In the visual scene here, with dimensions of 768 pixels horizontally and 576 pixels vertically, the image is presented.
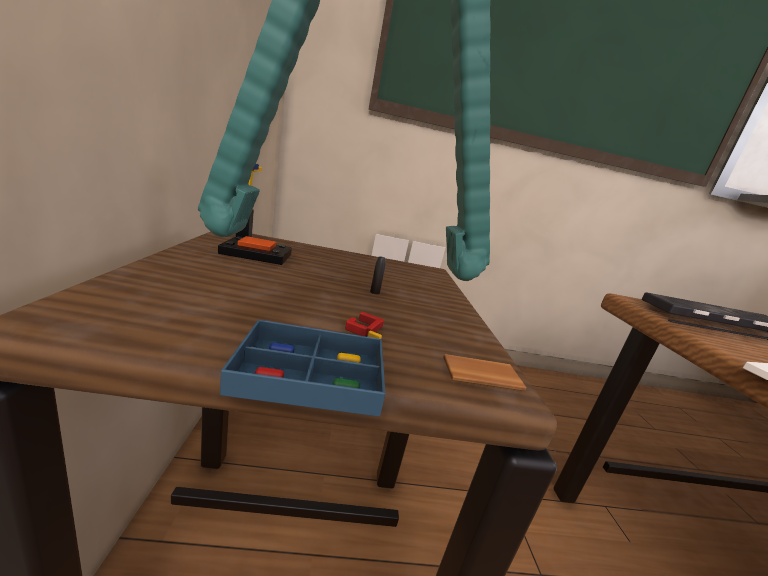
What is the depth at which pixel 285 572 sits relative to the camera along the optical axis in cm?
81.1

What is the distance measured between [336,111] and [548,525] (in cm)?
182.9

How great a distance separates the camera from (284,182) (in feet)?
5.458

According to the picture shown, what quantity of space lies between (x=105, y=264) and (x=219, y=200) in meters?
0.507

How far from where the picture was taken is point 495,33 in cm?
145.7

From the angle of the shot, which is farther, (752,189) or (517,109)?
(752,189)

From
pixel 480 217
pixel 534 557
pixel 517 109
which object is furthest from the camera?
pixel 517 109

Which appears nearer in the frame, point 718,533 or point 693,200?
point 718,533

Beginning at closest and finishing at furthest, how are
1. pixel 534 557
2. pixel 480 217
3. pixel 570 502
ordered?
1. pixel 480 217
2. pixel 534 557
3. pixel 570 502

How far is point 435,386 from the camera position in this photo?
362mm

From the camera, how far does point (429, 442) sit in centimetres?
130.8

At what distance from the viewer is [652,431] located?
168.2 cm

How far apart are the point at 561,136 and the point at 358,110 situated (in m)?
0.984

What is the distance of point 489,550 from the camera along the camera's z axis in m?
0.396

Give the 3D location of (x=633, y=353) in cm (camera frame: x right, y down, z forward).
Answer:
(72.9, 19.1, 97.4)

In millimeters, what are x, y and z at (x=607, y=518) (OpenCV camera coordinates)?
(765, 789, 1141)

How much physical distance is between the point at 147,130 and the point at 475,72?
0.692 m

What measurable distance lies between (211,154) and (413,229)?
41.43 inches

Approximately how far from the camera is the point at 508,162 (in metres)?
1.674

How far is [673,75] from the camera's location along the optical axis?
1.541 metres

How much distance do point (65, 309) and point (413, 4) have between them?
1679 millimetres

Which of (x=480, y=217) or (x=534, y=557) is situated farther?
(x=534, y=557)

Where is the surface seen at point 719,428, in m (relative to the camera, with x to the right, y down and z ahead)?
(1.849, 0.774, 1.838)
